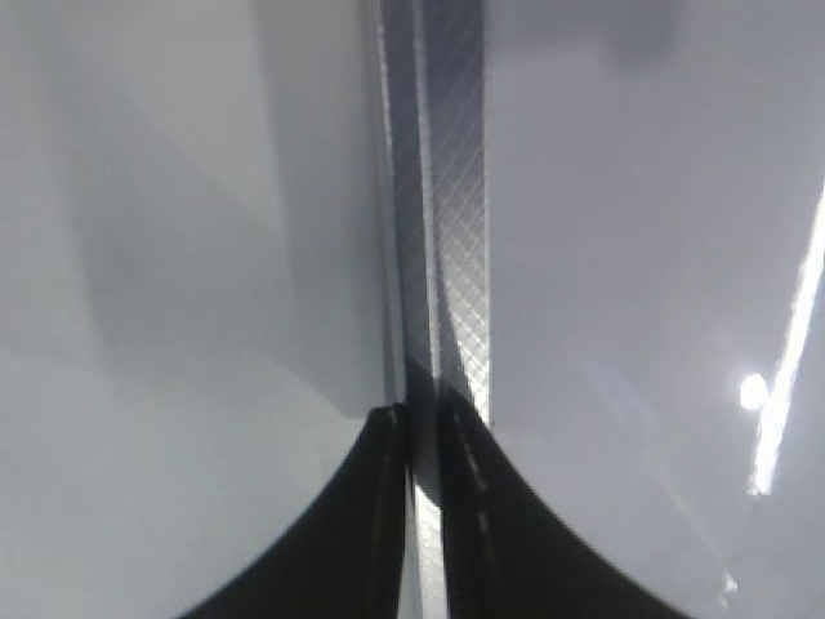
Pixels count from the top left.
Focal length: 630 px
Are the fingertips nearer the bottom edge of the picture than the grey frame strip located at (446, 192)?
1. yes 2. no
1. yes
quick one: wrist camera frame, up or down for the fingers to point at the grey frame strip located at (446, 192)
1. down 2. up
2. up
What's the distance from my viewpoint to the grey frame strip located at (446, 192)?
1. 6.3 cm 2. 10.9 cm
2. 10.9 cm
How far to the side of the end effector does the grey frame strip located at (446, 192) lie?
right: 0.4 cm
